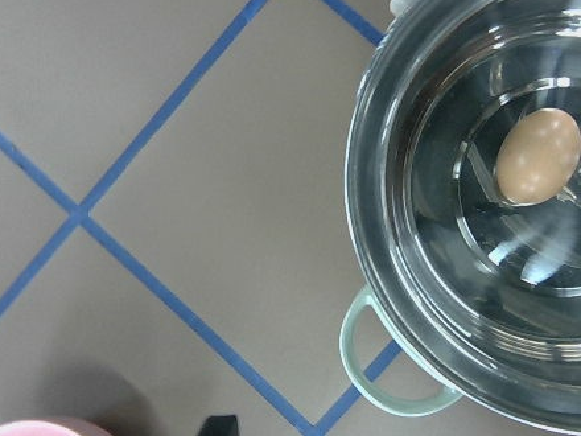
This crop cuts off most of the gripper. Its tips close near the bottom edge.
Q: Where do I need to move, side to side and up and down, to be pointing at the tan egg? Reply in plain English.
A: Needs 8.0 cm right and 6.8 cm up to point at the tan egg.
